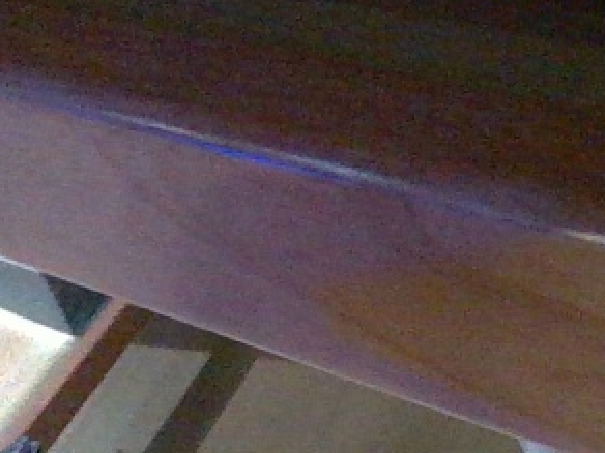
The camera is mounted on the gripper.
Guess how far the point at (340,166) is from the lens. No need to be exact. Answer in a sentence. From the viewpoint of this photo, the point at (340,166) is 0.10 m away.
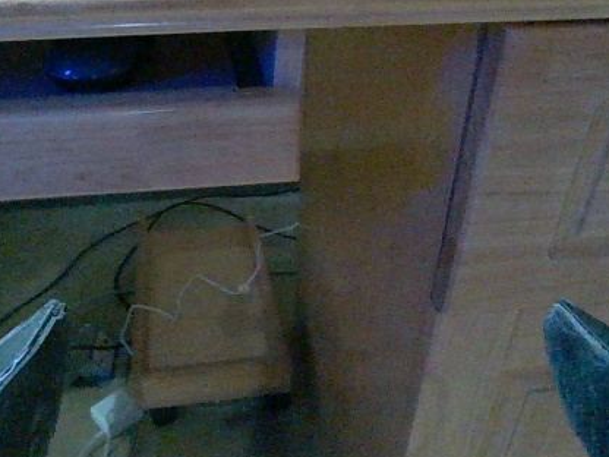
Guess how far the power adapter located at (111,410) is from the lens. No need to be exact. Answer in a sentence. From the viewpoint of this photo, the power adapter located at (111,410) is 1.04 m away.
